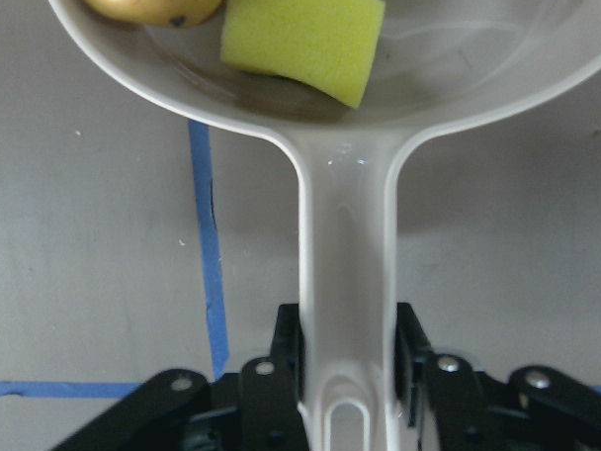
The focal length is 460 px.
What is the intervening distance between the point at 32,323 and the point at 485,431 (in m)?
0.263

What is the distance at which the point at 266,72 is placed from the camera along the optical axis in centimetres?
17.8

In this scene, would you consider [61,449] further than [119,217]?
No

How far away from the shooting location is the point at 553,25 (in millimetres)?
174

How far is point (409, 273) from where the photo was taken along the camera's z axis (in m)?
0.239

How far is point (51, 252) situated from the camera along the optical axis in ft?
0.836

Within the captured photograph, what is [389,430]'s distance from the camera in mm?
139

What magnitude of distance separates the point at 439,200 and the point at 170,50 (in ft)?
0.462

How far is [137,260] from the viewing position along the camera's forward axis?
0.251 m

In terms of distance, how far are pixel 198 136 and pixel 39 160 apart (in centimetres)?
8.6

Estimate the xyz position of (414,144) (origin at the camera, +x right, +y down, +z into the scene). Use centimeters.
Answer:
(3.4, -2.4, 13.9)

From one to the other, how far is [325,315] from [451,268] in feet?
0.385

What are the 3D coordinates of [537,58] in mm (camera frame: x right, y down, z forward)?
(91, -64, 174)

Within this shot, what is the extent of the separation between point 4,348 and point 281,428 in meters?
0.255

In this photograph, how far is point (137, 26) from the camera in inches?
7.07

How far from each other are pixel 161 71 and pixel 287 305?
0.098 m

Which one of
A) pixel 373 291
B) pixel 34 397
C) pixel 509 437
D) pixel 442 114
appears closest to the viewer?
pixel 509 437

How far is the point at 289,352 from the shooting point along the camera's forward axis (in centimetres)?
12.4

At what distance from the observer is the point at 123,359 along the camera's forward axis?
0.265m

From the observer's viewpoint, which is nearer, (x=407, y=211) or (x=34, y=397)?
(x=407, y=211)

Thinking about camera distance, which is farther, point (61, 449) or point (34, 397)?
point (34, 397)

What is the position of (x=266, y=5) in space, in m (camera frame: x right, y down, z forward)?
(-0.012, -0.079, 0.165)

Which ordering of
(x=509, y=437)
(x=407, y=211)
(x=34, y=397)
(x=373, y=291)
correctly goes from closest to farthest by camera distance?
(x=509, y=437) < (x=373, y=291) < (x=407, y=211) < (x=34, y=397)
